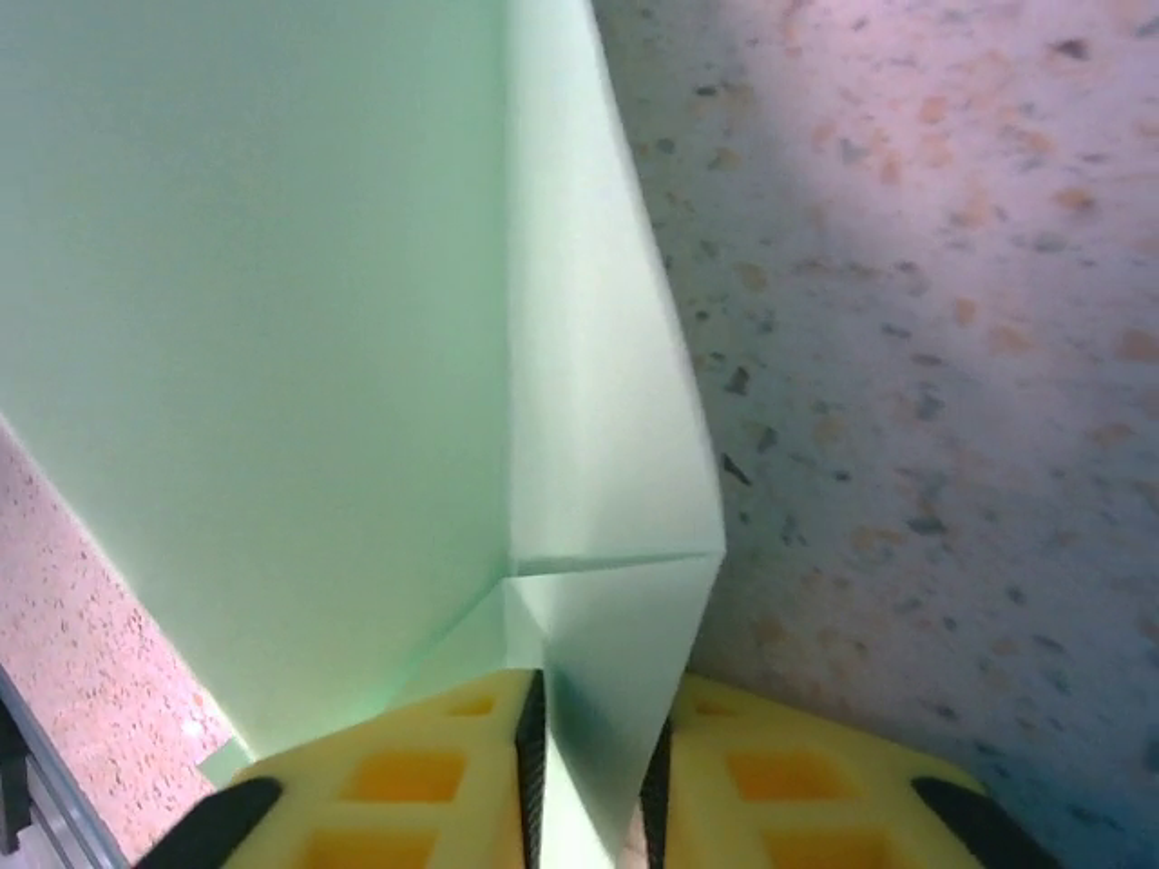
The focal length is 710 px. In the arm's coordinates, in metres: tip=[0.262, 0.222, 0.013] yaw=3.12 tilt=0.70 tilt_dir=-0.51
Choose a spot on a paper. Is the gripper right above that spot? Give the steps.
Paper: pixel (272, 324)
Going straight down, the gripper lands at: (592, 705)
Error right in the picture ≈ -0.035 m
Error up in the picture ≈ 0.050 m
Picture right, in the arm's axes = (cos(yaw), sin(yaw)) = (cos(3.12), sin(3.12)) = (-1.000, 0.022)
Picture up, in the arm's axes = (-sin(yaw), cos(yaw)) = (-0.022, -1.000)
Move = error right × picture right + error up × picture up = -0.035 × (-1.000, 0.022) + 0.050 × (-0.022, -1.000) = (0.034, -0.051) m
New position = tip + move = (0.262, 0.222) + (0.034, -0.051) = (0.296, 0.171) m
Length of the move = √(0.034² + (-0.051)²) = 0.061 m
Lined up (within 0.02 m)? 0.061 ≥ 0.02, so no
